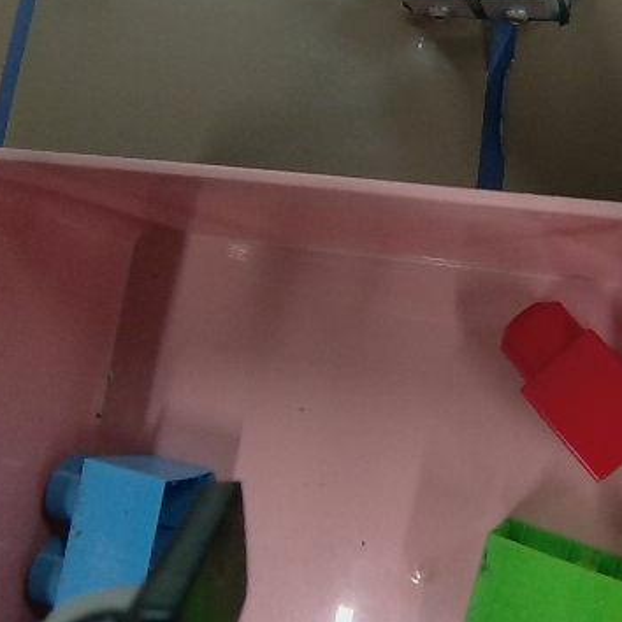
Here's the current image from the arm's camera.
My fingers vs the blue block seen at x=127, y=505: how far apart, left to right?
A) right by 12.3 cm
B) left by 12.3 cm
B) left by 12.3 cm
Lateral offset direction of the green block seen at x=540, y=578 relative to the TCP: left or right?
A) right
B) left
A) right
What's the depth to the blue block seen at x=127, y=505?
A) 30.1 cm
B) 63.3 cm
A) 30.1 cm
